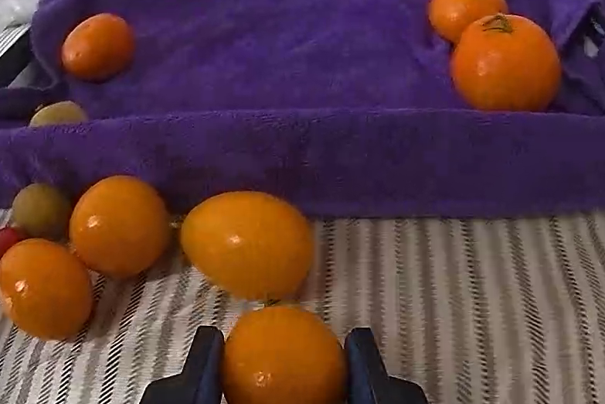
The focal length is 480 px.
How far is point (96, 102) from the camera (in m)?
0.229
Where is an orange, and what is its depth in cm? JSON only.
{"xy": [283, 368], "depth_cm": 9.9}
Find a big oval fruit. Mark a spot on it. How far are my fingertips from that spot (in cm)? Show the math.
Where the fingertips would meet: pixel (288, 350), depth ≈ 12.9 cm
Big oval fruit: pixel (249, 244), depth ≈ 13.0 cm
Ahead = object depth - fingertip depth = 13.0 - 12.9 = 0.1 cm
Right of the fingertips ≈ -1.1 cm
Down from the fingertips ≈ -3.0 cm
Straight-line distance = √(ahead² + right² + down²) = √(0.1² + (-1.1)² + (-3.0)²) = 3.2 cm
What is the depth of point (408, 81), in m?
0.200
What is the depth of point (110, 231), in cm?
14.3
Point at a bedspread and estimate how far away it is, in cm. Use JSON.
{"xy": [585, 351], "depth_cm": 11.5}
